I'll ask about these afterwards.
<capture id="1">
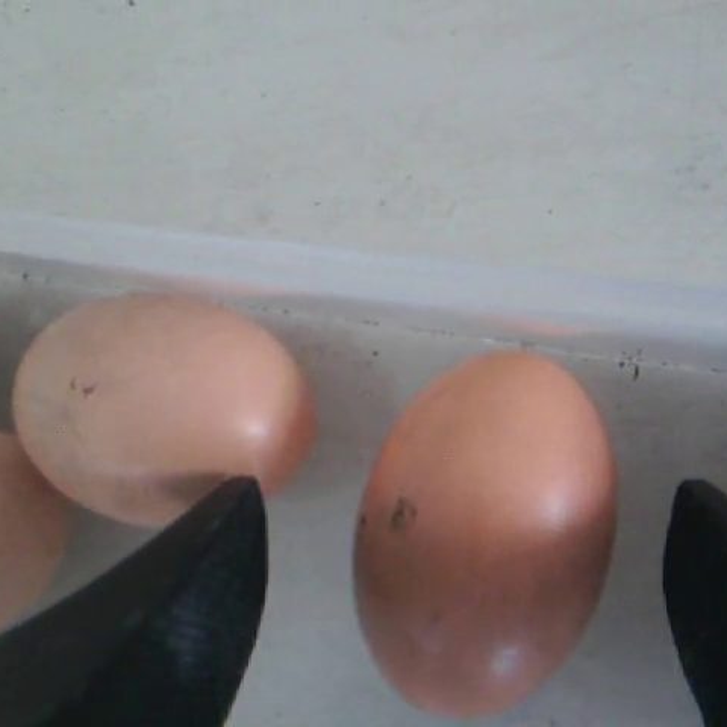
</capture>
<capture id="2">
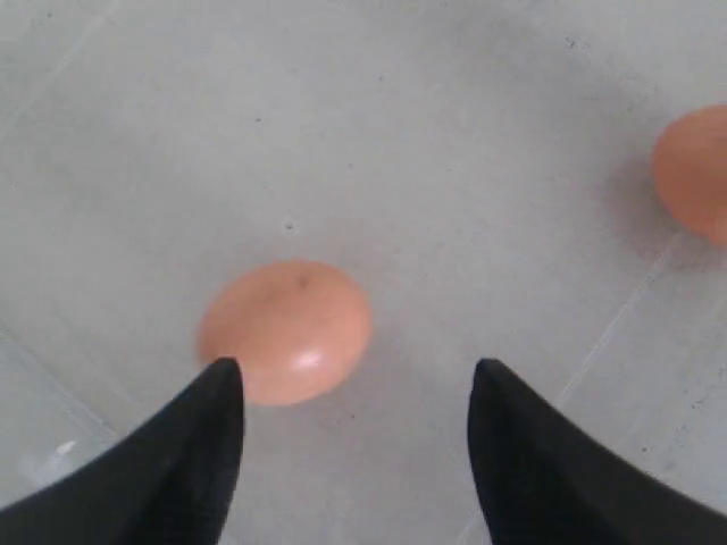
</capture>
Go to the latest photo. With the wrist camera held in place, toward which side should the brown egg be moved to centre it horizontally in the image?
Left

